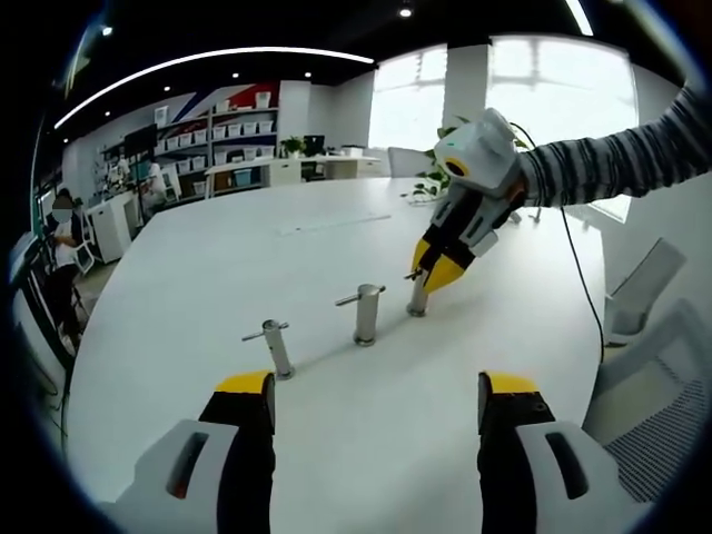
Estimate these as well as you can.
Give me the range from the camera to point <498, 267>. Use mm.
411 millimetres.
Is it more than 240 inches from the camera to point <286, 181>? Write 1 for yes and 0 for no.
0
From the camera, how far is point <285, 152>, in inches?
113.7 inches.
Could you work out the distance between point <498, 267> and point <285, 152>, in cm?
333.1 centimetres.
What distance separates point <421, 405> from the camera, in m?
0.175 metres.
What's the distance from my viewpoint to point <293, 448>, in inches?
5.2 inches.
